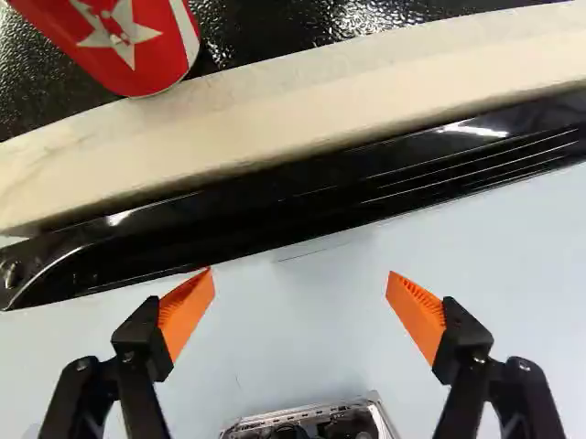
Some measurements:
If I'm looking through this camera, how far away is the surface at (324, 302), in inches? Depth: 34.0 inches.
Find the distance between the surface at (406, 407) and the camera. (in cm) The depth is 80.6 centimeters.
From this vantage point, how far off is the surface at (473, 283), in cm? Roughly 87.0 centimeters.
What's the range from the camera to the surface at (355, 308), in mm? It's 861 millimeters away.
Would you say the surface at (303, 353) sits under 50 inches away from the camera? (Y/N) Y
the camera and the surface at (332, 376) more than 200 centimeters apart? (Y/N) N
